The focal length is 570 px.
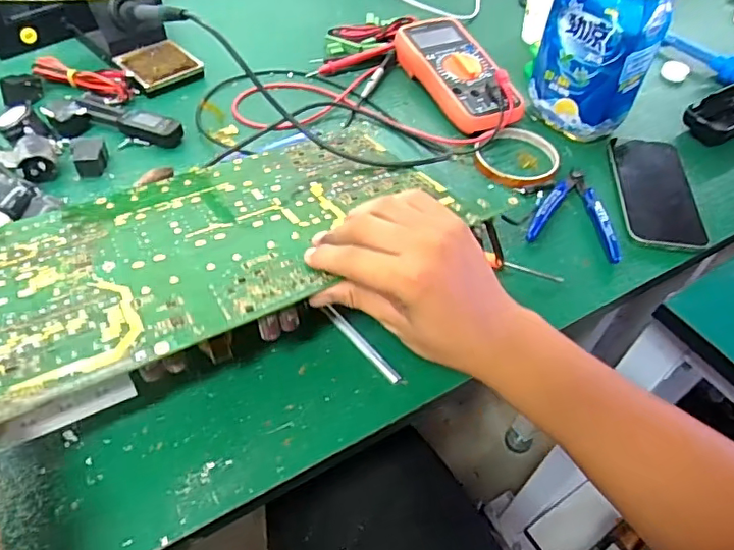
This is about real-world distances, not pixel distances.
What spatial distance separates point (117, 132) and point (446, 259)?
1.282 ft

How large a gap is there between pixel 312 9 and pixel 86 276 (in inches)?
21.50

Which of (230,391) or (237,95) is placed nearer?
(230,391)

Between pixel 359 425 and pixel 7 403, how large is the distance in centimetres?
19.8

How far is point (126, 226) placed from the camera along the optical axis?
41.5cm

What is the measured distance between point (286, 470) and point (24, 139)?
37.1 centimetres

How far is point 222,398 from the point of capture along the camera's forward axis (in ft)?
1.242

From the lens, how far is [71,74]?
588 millimetres

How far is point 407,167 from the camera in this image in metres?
0.460

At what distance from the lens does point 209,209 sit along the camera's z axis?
1.404 ft

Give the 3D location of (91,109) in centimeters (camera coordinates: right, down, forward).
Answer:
(-26.4, -15.9, 54.6)

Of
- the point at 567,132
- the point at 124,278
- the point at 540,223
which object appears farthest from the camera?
the point at 567,132

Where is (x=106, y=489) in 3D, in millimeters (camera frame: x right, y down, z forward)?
(-152, 125, 340)

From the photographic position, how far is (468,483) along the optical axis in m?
1.157

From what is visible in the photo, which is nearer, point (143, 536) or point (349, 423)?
point (143, 536)

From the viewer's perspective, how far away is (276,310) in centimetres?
34.3

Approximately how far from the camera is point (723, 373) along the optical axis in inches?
17.47

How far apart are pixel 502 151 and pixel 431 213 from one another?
26.4 centimetres

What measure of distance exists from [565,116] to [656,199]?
12.4 cm

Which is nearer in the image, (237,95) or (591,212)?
(591,212)

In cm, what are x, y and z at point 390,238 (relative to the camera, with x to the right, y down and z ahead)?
(1.4, -2.1, 32.9)

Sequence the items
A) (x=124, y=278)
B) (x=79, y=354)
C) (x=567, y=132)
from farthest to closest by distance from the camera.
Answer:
(x=567, y=132) > (x=124, y=278) > (x=79, y=354)

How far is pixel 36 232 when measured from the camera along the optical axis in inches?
16.37
